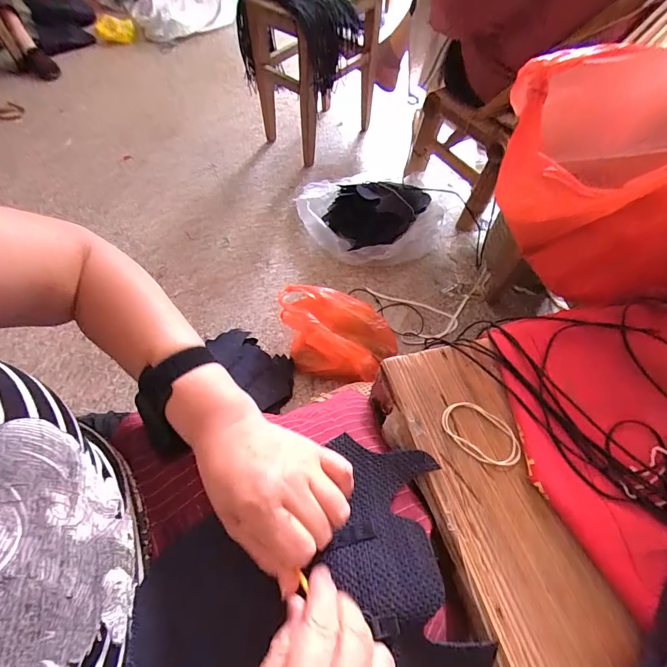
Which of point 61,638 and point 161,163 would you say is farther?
point 161,163

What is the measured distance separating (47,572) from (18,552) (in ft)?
0.062

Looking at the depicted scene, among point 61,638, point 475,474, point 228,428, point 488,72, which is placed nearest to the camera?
point 61,638

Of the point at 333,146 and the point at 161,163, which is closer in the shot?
the point at 161,163

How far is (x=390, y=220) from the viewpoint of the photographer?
1.021m

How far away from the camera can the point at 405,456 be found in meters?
0.328

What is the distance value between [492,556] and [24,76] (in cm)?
191.5

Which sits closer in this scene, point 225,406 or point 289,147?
point 225,406

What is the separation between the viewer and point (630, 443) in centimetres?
33.5

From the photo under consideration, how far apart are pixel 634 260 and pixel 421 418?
1.056 ft

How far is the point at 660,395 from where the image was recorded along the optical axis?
353 millimetres

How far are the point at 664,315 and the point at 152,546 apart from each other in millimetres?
537

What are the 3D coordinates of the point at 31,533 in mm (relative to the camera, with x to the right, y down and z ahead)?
(-156, 103, 194)

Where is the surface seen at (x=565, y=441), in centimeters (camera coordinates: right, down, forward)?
(20.7, 9.7, 33.5)

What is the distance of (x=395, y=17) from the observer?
182.0 cm

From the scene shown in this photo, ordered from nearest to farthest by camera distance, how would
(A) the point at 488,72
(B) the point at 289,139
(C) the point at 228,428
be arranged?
1. (C) the point at 228,428
2. (A) the point at 488,72
3. (B) the point at 289,139

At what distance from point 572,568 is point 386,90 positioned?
135.3cm

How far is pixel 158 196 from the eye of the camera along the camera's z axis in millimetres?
1108

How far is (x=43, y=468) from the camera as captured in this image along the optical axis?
0.211 metres

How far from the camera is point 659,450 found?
1.084ft

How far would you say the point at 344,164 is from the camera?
1.280 metres

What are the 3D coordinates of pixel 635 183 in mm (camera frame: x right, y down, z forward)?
(266, -132, 331)
